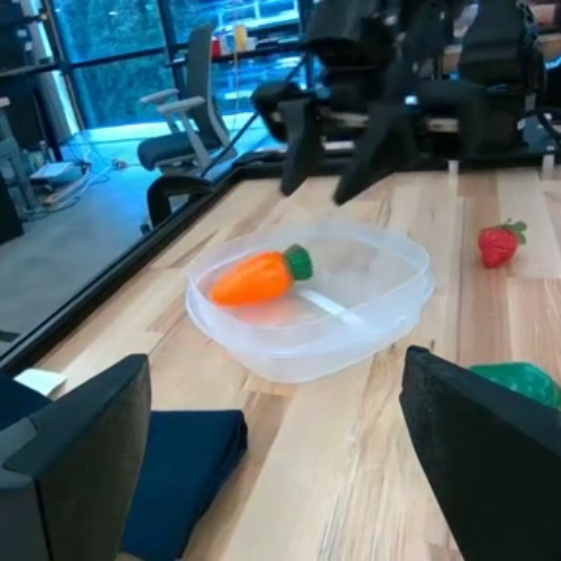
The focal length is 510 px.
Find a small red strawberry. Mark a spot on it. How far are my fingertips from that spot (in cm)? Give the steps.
Where the fingertips would meet: pixel (271, 374), depth ≈ 11.0 cm
Small red strawberry: pixel (502, 239), depth ≈ 42.5 cm
Forward = object depth − fingertip depth = 42.5 − 11.0 = 31.5 cm
Right of the fingertips ≈ 22.5 cm
Down from the fingertips ≈ -5.9 cm
Distance = √(forward² + right² + down²) = √(31.5² + 22.5² + (-5.9)²) = 39.2 cm
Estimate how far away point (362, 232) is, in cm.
43.3
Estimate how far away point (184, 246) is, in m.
0.597
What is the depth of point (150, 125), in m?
4.856
